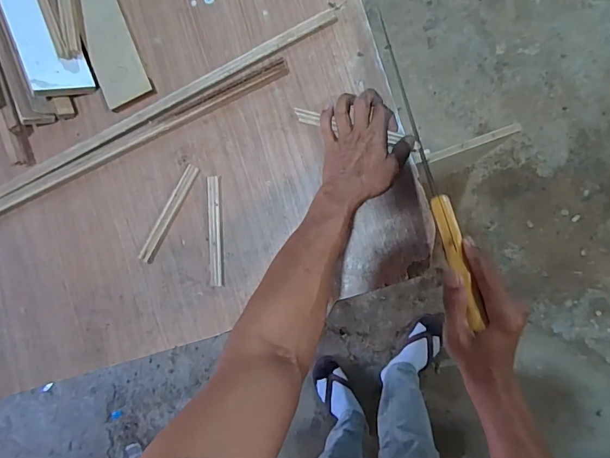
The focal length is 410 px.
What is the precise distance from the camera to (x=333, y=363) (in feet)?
4.135

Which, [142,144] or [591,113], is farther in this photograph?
[591,113]

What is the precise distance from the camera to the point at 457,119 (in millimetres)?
1245

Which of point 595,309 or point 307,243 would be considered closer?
point 307,243

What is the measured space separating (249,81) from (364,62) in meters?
0.161

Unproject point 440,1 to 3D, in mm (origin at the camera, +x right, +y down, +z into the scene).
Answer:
(415, -695, 1253)

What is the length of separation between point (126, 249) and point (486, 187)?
103.9cm

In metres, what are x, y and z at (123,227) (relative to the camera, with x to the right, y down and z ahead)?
(-0.268, -0.003, 0.602)

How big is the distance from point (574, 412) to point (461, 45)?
1125mm

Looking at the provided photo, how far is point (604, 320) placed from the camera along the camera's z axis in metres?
1.174

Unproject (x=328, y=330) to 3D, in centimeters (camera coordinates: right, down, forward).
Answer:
(7.4, 31.8, 128.5)

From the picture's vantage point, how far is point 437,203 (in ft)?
1.432

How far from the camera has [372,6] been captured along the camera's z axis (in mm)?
1275

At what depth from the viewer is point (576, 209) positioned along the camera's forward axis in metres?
1.204

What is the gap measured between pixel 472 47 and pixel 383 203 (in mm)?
944

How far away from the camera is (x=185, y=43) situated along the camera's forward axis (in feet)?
1.957

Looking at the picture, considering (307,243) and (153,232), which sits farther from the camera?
(153,232)

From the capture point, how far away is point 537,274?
3.985 ft

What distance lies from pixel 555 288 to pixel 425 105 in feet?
2.195

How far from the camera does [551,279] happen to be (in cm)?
121.0

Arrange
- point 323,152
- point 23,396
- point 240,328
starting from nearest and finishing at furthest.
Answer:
point 240,328, point 323,152, point 23,396

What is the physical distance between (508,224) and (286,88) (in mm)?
923

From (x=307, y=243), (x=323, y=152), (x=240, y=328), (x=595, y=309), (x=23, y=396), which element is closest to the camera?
(x=240, y=328)
